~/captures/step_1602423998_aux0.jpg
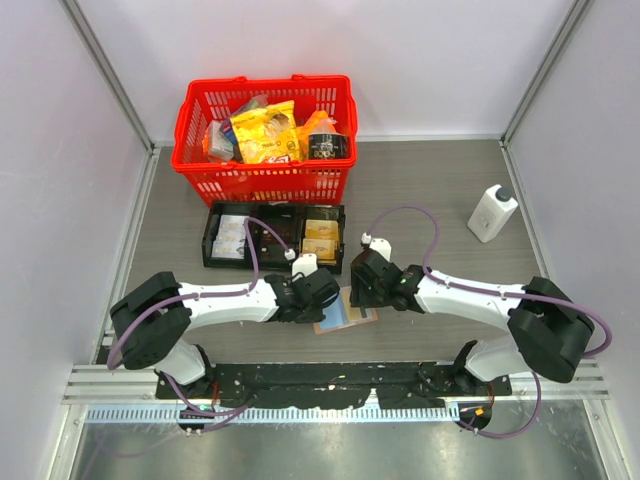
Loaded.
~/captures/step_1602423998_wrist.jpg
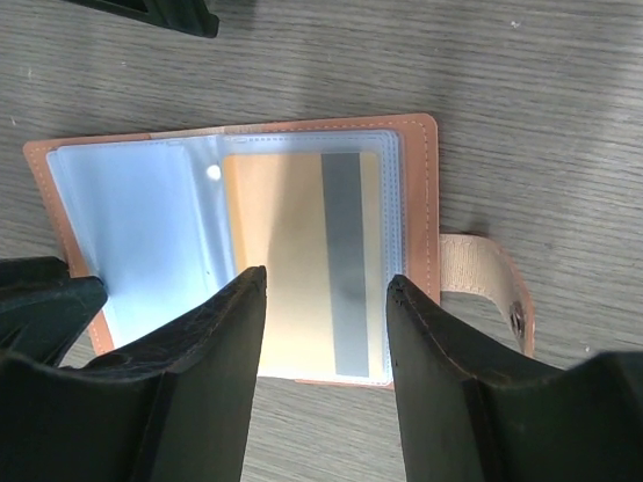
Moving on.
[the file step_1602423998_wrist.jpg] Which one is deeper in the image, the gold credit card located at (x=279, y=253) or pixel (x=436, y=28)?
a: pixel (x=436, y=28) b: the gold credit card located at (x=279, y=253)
b
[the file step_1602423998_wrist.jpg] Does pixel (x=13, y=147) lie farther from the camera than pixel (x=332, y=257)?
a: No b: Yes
b
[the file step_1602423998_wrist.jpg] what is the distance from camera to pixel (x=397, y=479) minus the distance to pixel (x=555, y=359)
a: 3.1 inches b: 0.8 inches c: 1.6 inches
c
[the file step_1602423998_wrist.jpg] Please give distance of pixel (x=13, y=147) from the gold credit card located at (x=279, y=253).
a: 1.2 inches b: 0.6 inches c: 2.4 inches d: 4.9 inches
d
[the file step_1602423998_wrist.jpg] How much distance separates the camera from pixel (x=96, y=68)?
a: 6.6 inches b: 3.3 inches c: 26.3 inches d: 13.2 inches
a
